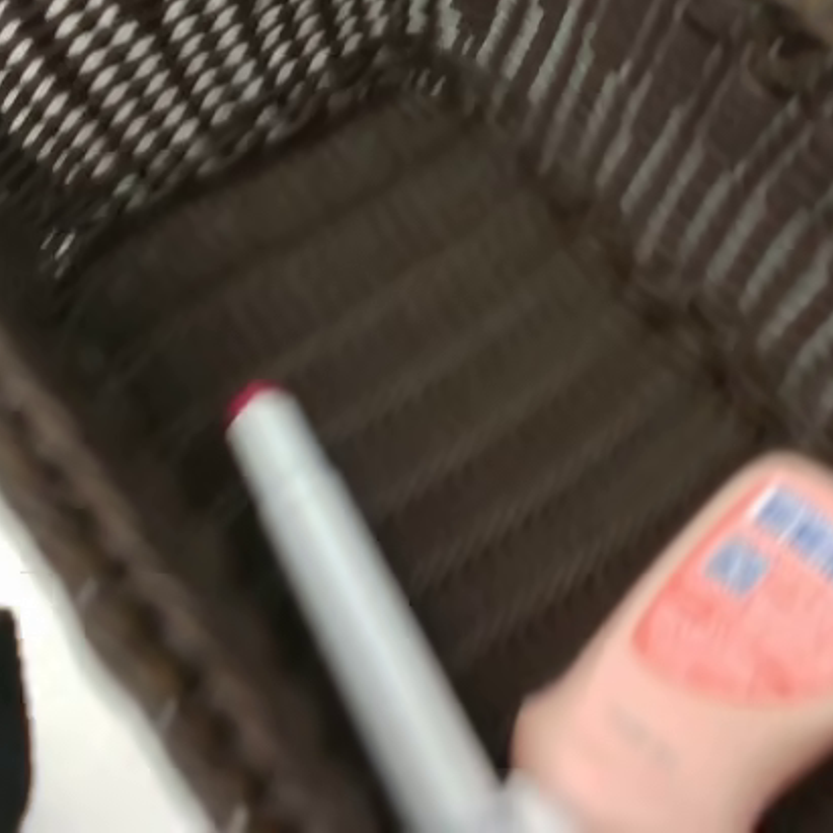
the white-pink marker at (343,590) distance from fingertips - 134 millimetres
depth at the small pink bottle at (759,651) - 251 millimetres
L/R of the small pink bottle at (759,651) w.r.t. gripper - Right
